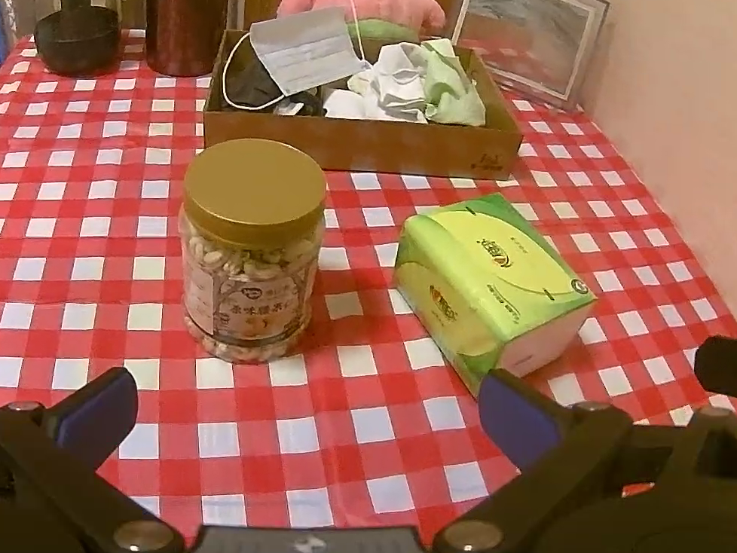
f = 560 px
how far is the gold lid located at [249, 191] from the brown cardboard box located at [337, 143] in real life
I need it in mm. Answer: They're about 235 mm apart.
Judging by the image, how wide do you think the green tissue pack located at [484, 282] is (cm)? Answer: Looks like 11.5 cm.
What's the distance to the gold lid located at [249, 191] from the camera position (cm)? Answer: Maybe 34.7 cm.
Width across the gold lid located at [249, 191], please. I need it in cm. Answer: Probably around 8.9 cm.
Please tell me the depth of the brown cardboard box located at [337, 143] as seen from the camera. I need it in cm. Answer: It's roughly 56.3 cm from the lens.
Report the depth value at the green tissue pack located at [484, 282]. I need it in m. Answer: Depth: 0.372 m.
